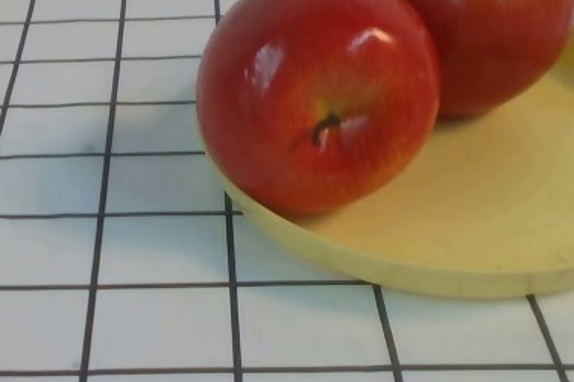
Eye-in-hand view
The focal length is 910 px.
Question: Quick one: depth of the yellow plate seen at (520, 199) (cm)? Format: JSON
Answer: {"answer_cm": 33.7}

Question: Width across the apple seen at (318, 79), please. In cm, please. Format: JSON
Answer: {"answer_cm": 8.1}

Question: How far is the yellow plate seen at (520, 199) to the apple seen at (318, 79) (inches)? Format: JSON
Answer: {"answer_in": 4.0}

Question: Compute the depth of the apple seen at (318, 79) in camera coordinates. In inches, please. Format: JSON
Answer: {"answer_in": 11.3}

